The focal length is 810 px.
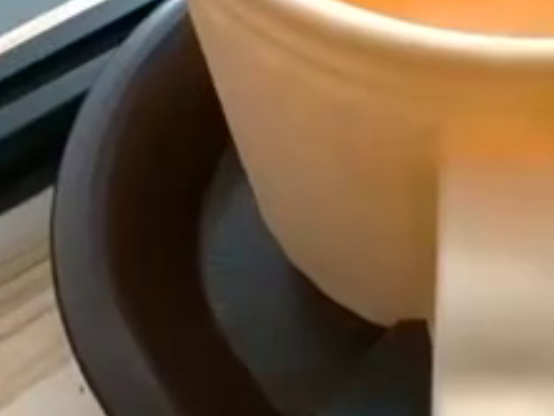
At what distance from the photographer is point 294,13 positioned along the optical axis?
7.7cm

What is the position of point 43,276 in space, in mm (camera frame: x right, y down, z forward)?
(-45, 14, 170)

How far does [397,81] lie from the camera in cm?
7.8

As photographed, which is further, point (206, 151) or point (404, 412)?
point (206, 151)

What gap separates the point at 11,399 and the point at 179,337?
1.36 inches

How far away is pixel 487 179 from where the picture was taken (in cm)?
8.2

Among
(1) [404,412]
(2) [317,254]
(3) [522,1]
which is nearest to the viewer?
(1) [404,412]

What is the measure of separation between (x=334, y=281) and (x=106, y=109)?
6.1 centimetres

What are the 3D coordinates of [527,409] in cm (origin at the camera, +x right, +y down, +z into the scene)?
(2.3, 1.9, 7.2)

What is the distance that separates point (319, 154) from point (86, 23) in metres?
0.10

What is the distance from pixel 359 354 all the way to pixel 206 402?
0.03 metres

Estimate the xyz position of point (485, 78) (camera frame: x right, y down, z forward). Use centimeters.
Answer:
(2.0, -1.2, 7.4)

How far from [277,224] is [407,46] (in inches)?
2.45

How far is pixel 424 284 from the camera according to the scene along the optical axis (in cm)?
11.2

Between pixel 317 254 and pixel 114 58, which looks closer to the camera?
pixel 317 254

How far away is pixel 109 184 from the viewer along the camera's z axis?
0.16m

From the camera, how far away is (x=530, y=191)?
0.266 feet

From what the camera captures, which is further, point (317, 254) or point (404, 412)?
point (317, 254)

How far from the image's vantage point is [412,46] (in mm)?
73

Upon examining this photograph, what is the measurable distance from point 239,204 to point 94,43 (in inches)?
1.85

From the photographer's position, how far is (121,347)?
5.61 inches

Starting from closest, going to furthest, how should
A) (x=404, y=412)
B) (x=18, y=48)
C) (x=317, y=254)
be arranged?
(x=404, y=412)
(x=317, y=254)
(x=18, y=48)

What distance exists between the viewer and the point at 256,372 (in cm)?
15.4
